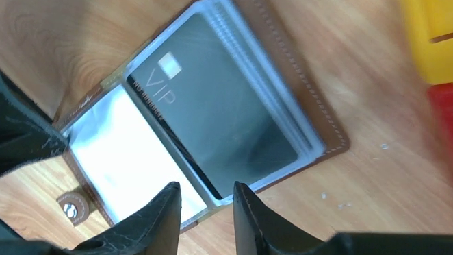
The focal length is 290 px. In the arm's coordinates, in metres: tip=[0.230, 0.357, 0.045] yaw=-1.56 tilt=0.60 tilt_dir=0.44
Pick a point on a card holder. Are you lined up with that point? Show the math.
Card holder: pixel (208, 116)
Going straight down, the gripper lands at: (208, 171)
Offset right in the picture ≈ 0.000 m
Offset up in the picture ≈ 0.032 m
Picture right, in the arm's axes = (cos(yaw), sin(yaw)) = (cos(-1.56), sin(-1.56)) = (0.011, -1.000)
Picture up, in the arm's axes = (-sin(yaw), cos(yaw)) = (1.000, 0.011)
Move = offset right × picture right + offset up × picture up = 0.000 × (0.011, -1.000) + 0.032 × (1.000, 0.011) = (0.032, 0.000) m
New position = tip + move = (0.230, 0.357) + (0.032, 0.000) = (0.262, 0.357) m
Length of the move = √(0.032² + 0.000²) = 0.032 m
Lined up (within 0.02 m)? 0.032 ≥ 0.02, so no
